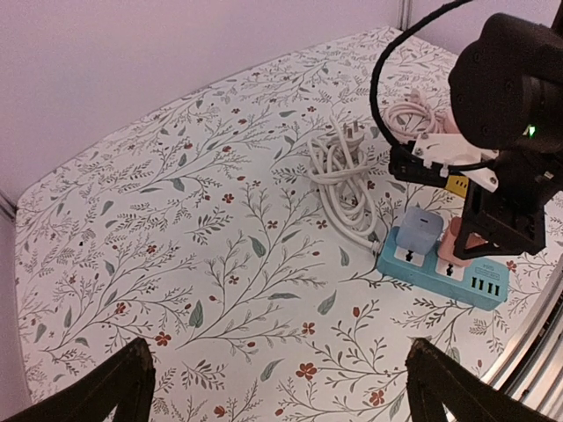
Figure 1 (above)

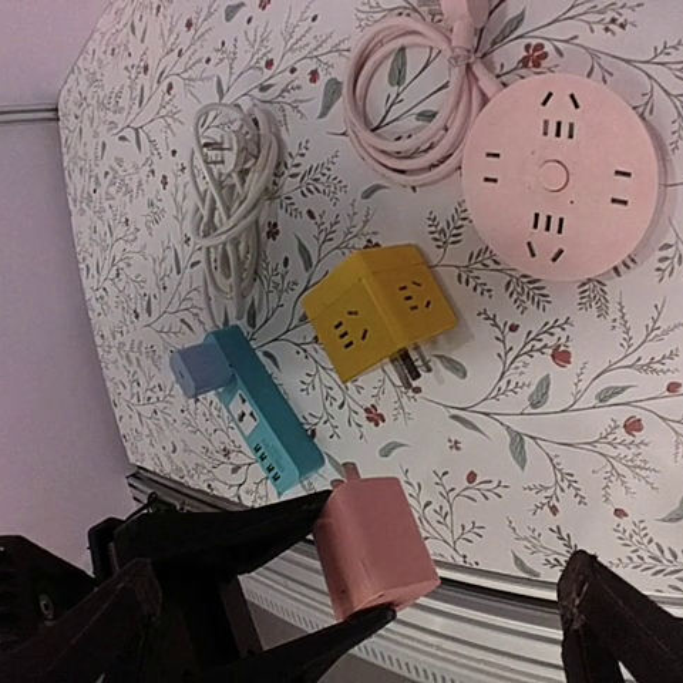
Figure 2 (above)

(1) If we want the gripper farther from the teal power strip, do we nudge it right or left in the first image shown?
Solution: Left
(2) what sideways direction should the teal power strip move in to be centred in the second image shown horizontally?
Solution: Right
